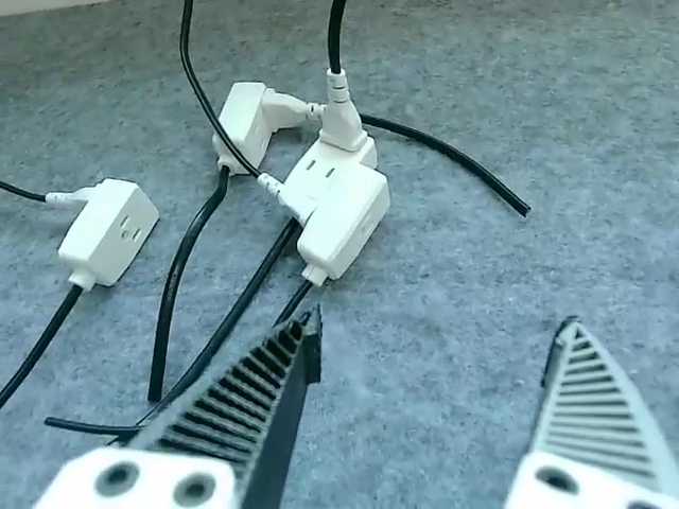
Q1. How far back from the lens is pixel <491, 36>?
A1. 30.4 cm

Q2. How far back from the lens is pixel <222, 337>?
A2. 21.1 cm

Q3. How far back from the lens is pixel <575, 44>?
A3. 28.8 cm

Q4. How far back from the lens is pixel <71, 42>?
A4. 37.3 cm

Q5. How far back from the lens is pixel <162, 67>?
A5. 34.0 cm

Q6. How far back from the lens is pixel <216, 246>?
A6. 24.3 cm

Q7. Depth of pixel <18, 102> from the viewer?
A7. 34.5 cm

